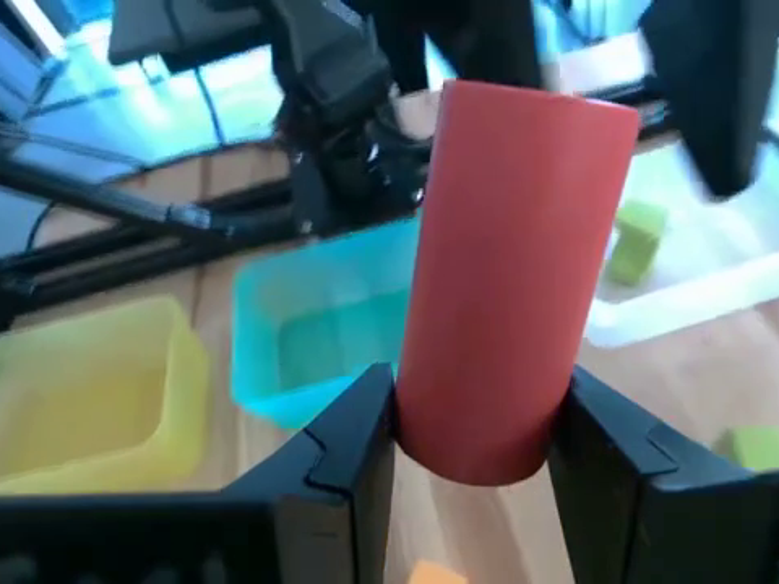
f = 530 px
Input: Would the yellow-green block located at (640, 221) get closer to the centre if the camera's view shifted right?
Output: yes
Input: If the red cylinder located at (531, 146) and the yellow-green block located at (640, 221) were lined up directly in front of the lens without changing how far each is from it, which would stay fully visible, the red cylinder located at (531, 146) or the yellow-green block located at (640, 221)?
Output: the red cylinder
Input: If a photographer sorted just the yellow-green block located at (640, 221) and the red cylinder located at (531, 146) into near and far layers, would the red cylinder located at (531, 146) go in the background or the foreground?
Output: the foreground
